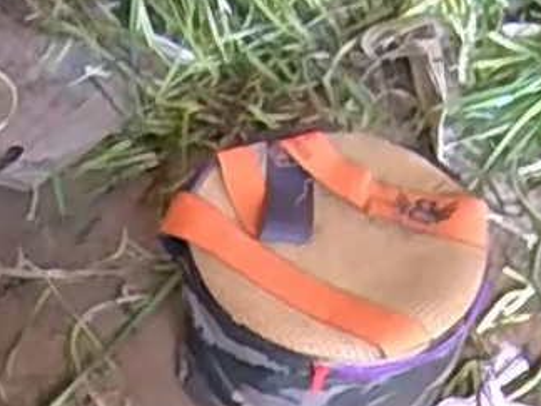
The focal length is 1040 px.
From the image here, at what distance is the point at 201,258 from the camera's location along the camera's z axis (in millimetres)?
769

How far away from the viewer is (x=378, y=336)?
73.3cm

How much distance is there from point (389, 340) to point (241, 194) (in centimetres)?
17.5

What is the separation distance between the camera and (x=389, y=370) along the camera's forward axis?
2.467 feet

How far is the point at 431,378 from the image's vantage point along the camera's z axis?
803 mm

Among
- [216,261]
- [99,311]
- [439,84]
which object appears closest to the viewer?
[216,261]

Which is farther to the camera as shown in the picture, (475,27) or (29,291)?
(475,27)

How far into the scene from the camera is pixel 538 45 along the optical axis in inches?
46.95

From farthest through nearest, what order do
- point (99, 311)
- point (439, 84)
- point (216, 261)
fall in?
point (439, 84), point (99, 311), point (216, 261)

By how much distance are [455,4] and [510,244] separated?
1.021 ft

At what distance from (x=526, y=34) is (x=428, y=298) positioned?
1.777 feet

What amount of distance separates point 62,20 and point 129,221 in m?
0.33

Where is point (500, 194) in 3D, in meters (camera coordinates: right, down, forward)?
(0.235, -0.008, 1.066)

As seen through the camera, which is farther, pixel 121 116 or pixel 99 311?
pixel 121 116

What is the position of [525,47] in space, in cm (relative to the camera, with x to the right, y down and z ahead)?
(29.0, -17.7, 118.9)

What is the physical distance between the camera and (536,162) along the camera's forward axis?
3.586 ft

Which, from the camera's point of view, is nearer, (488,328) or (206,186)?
(206,186)

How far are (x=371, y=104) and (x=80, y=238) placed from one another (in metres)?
0.36

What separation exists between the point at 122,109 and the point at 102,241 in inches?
7.11

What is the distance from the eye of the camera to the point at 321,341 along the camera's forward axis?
0.73 metres

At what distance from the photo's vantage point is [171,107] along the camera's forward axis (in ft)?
3.67

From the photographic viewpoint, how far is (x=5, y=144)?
1060 millimetres

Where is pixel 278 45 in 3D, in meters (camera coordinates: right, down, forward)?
(0.008, -0.179, 1.186)
